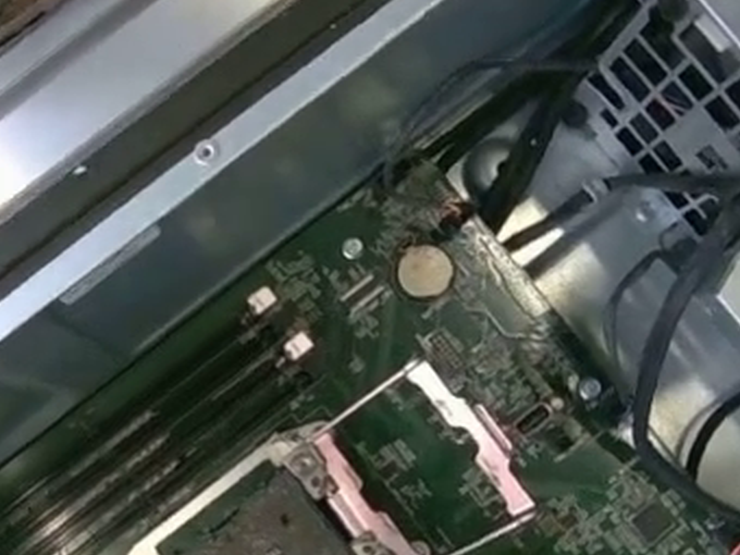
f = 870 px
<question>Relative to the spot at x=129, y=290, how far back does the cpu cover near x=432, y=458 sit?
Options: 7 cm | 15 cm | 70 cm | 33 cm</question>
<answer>7 cm</answer>
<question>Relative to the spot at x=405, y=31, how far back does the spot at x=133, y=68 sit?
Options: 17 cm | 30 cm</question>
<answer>17 cm</answer>
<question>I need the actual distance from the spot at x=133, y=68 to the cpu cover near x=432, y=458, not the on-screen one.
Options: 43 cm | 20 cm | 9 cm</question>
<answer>20 cm</answer>
